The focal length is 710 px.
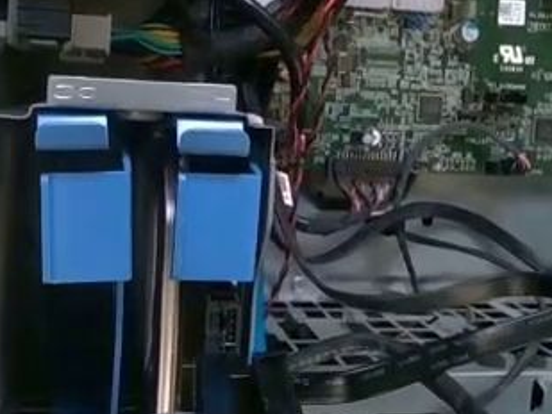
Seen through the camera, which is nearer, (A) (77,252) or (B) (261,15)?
(A) (77,252)

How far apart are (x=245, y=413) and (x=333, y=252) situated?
0.198 meters

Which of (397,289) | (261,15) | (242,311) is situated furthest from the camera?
(397,289)

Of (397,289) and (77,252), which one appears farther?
(397,289)

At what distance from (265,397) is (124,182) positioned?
0.061m

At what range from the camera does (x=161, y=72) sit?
24.2cm

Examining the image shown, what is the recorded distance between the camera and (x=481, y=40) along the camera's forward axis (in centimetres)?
32.8

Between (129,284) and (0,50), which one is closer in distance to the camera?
(0,50)

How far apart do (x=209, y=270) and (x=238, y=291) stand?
1.2 cm

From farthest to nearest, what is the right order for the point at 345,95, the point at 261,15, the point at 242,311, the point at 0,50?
the point at 345,95 → the point at 261,15 → the point at 242,311 → the point at 0,50

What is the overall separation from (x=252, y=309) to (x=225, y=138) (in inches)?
1.83

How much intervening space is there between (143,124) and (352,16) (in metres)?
0.166

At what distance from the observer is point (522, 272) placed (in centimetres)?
33.2

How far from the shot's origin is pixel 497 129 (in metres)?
0.338

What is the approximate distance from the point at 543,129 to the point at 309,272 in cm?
12.8

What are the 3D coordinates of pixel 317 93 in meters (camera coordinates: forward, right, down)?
(0.309, 0.017, -0.049)

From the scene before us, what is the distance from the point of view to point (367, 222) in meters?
0.334

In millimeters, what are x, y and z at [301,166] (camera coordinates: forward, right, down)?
(307, 10, -17)

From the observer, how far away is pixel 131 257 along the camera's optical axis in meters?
0.184

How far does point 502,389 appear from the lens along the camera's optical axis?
0.872 ft

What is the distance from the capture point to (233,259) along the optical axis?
0.171 meters

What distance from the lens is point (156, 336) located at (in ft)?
0.591

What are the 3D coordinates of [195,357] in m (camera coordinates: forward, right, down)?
(0.176, -0.020, 0.037)
